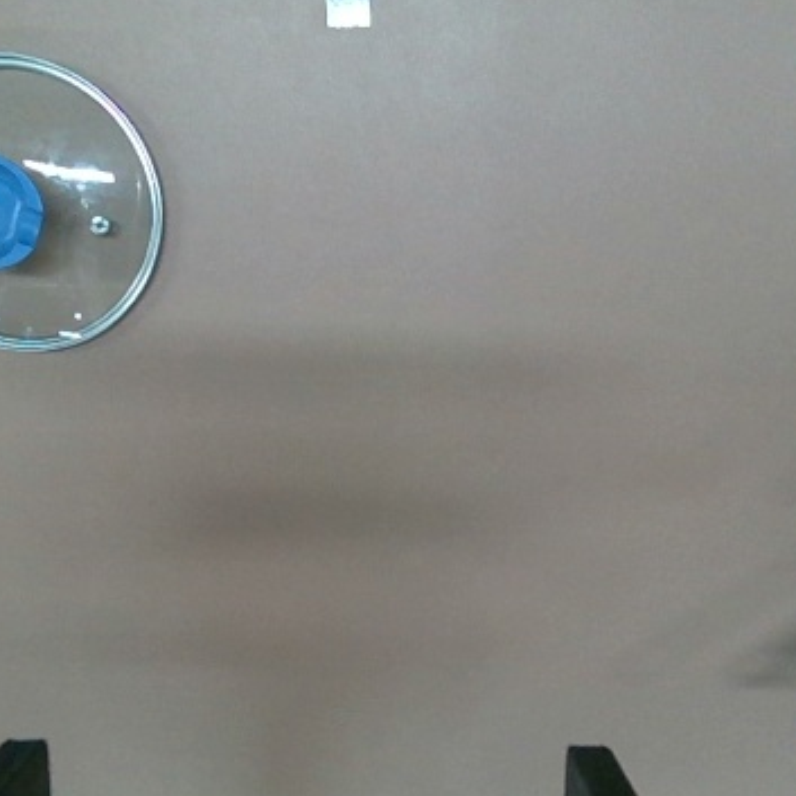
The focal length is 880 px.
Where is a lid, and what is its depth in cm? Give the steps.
Position in the image: (16, 215)
Edge pixels: (15, 55), (15, 348)
Span in pixels = 348 - 55 = 293 px
Actual span ≈ 17.2 cm
Depth = focal length × actual span / span in pixels = 880 × 17.2 / 293 = 51.7 cm
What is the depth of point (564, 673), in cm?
63.2
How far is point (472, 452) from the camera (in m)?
0.578
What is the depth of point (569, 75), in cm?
50.6
